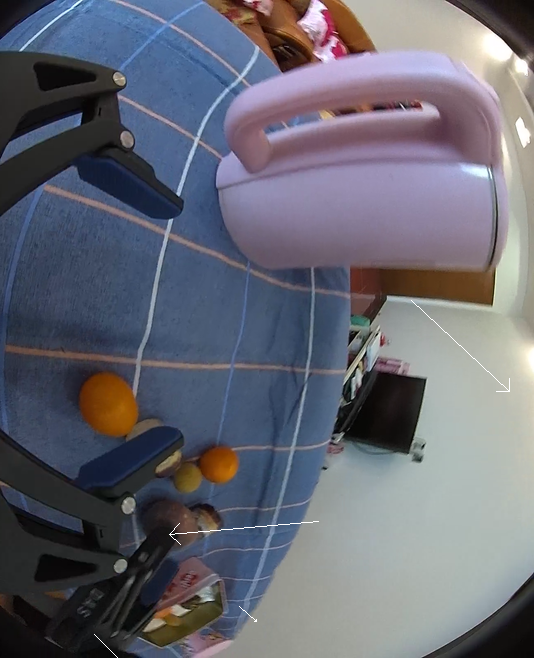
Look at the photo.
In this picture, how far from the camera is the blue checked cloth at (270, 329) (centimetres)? 25.8
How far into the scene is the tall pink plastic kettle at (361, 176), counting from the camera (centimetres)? 12.1
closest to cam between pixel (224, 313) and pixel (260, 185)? pixel (260, 185)
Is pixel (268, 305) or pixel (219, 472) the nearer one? pixel (219, 472)
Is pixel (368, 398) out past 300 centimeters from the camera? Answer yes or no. no
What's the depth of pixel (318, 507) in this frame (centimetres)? 106.3
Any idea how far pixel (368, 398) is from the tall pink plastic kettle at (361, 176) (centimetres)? 180.4
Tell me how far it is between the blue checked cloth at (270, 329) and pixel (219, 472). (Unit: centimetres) 14.8
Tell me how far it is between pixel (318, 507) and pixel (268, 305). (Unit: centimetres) 134.8
